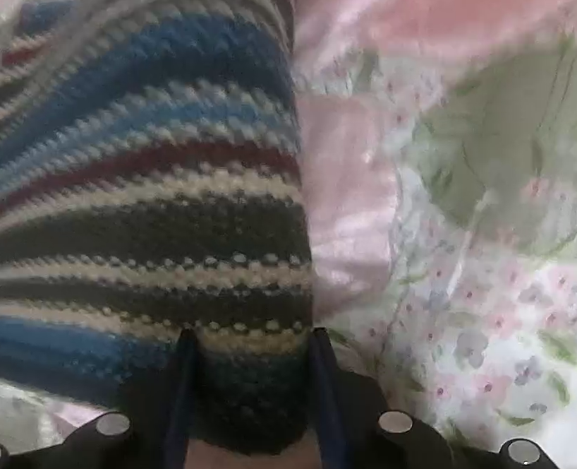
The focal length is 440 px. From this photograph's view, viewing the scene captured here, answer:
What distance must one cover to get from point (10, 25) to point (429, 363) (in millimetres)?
294

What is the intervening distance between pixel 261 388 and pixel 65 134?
4.49 inches

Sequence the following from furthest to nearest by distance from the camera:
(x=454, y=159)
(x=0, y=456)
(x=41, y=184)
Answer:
1. (x=41, y=184)
2. (x=454, y=159)
3. (x=0, y=456)

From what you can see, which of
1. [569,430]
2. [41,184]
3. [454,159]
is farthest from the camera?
[41,184]

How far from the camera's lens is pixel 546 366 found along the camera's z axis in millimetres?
92

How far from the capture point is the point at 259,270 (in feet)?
0.365

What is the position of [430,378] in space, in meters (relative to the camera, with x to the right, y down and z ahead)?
(0.038, 0.038, 0.105)

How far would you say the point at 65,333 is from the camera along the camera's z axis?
5.29 inches

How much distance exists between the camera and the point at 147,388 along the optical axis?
89 millimetres

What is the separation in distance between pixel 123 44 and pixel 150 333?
9.8 cm

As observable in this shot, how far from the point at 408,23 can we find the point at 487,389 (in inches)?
4.97

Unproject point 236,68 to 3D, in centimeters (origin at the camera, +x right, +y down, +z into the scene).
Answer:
(-1.5, -4.8, 11.9)

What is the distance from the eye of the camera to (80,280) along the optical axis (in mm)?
131

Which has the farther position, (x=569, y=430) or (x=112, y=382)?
(x=112, y=382)

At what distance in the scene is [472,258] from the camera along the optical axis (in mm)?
109

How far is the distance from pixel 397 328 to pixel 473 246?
31 millimetres

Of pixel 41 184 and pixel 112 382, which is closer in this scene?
pixel 112 382

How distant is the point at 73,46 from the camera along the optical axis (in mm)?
158

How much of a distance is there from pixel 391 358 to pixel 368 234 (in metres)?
0.039

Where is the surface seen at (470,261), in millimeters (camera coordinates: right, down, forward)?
(49, 7, 110)

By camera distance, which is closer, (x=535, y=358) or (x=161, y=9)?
(x=535, y=358)

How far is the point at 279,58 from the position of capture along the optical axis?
0.430ft

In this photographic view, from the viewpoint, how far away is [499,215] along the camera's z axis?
10.8 cm
